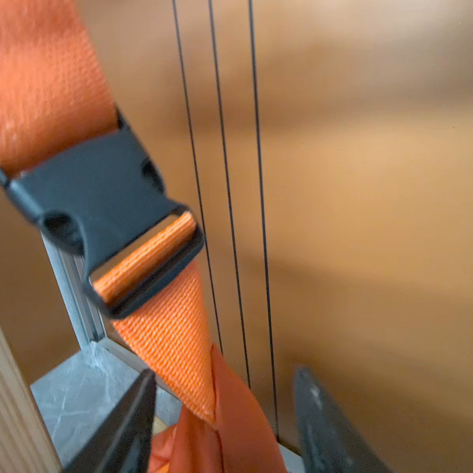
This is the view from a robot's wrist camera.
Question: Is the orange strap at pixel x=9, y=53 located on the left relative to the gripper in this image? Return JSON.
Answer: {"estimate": true}

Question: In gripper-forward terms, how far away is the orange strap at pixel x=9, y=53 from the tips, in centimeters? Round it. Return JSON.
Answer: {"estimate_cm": 2}

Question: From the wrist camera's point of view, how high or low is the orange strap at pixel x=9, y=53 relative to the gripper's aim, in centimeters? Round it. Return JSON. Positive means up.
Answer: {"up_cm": 10}

